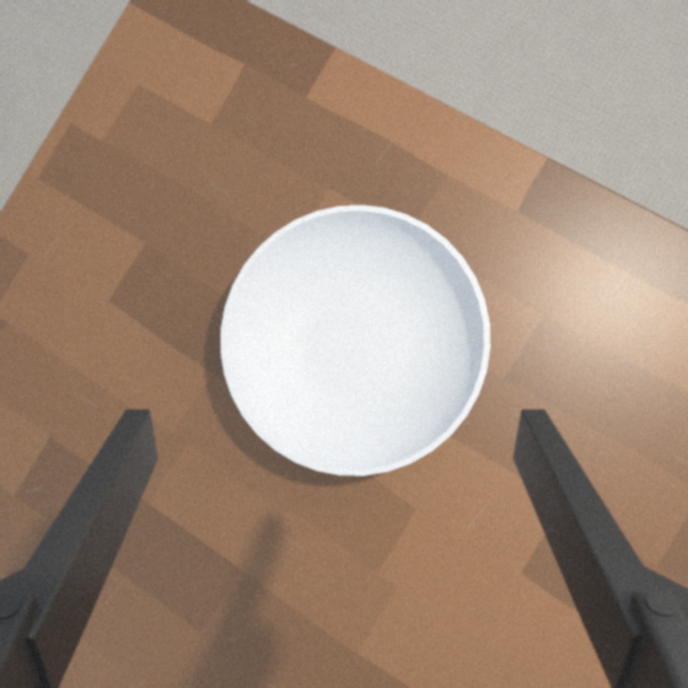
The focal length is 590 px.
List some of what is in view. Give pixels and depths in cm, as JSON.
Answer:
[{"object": "bowl", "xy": [355, 340], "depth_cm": 37.7}]

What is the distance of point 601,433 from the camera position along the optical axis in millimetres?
356

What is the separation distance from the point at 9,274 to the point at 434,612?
36.8 cm

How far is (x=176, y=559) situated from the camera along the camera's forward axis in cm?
38.4

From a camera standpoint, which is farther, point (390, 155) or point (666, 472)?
point (390, 155)

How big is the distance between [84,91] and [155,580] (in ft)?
1.13

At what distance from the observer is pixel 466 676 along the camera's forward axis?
0.35 metres

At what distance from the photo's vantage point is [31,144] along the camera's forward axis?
4.231 feet

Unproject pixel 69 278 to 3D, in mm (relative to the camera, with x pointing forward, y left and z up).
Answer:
(411, 192, 46)

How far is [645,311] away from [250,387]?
24.6cm

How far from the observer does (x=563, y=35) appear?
1153 mm

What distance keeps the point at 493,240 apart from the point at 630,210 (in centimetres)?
8.5

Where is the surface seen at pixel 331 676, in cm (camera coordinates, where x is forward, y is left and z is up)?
(36.5, 0.8, -20.7)

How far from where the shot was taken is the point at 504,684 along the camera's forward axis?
1.153ft

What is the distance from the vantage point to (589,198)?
36.9 cm

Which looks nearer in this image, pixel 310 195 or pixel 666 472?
pixel 666 472

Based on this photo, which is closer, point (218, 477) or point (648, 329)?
point (648, 329)

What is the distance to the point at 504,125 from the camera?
115.4 cm
